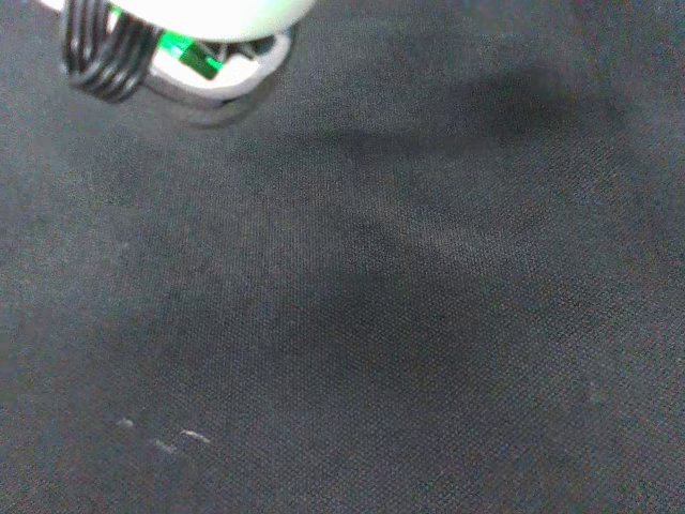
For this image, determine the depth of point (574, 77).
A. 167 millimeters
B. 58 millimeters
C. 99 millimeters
A. 167 millimeters
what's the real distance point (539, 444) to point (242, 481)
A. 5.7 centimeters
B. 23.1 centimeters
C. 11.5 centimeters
A. 5.7 centimeters
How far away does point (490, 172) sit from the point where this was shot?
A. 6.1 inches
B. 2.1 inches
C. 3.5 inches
A. 6.1 inches
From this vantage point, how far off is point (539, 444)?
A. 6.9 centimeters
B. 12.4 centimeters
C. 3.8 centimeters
B. 12.4 centimeters
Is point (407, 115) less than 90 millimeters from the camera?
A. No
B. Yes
A. No
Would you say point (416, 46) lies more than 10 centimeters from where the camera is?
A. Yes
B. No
A. Yes
